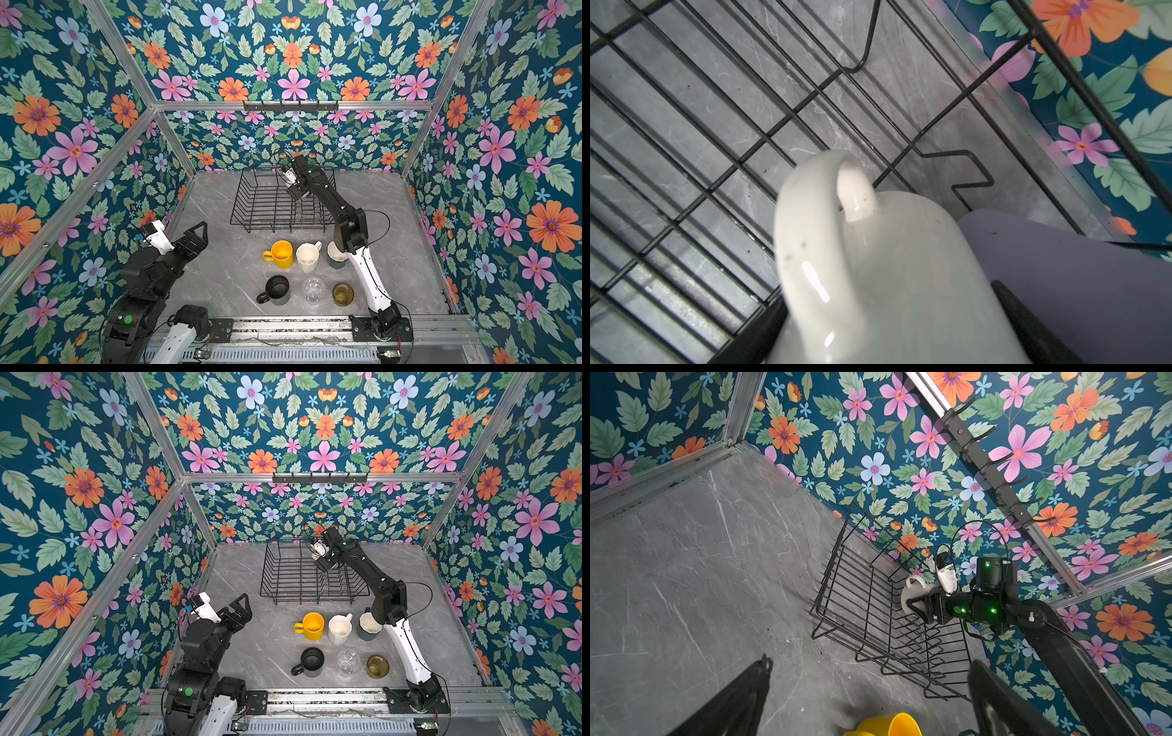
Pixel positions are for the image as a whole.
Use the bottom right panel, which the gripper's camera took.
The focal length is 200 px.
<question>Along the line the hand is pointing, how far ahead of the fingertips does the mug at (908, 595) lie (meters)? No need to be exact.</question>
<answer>That'd be 0.35 m.</answer>
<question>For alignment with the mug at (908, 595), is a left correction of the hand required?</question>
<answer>nope</answer>
